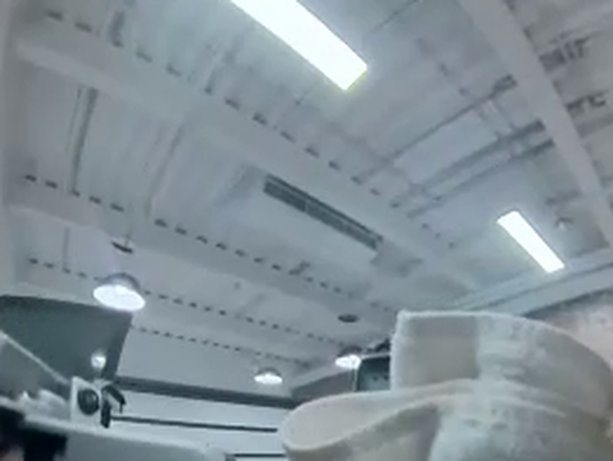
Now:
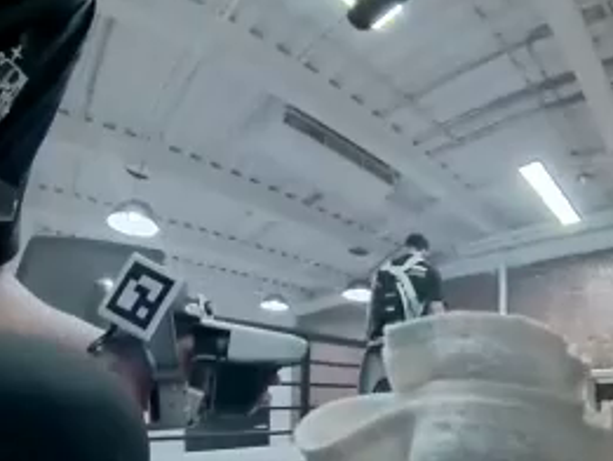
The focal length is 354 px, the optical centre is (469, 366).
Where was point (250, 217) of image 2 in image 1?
[239, 290]
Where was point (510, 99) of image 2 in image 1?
[482, 154]
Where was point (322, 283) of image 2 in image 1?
[315, 354]
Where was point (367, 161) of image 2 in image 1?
[349, 226]
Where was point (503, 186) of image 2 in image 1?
[485, 241]
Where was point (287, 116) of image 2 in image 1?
[268, 186]
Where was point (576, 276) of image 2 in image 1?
[567, 322]
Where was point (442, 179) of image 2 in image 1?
[424, 240]
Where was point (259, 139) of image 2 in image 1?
[242, 211]
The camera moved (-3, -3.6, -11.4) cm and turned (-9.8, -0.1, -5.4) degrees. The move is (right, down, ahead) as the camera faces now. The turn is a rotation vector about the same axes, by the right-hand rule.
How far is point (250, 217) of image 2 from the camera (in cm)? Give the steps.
Same point in image 1: (239, 290)
Lens distortion: too large to triangulate
Depth by eye ≈ 453.4 cm
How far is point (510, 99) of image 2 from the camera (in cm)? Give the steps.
Same point in image 1: (482, 154)
Lens distortion: too large to triangulate
Depth by eye ≈ 267.8 cm
